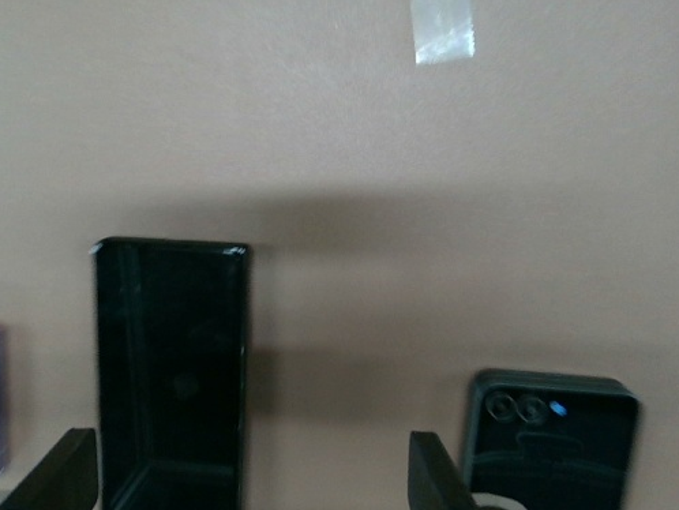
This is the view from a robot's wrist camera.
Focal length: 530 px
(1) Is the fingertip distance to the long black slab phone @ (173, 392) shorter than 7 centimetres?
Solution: No
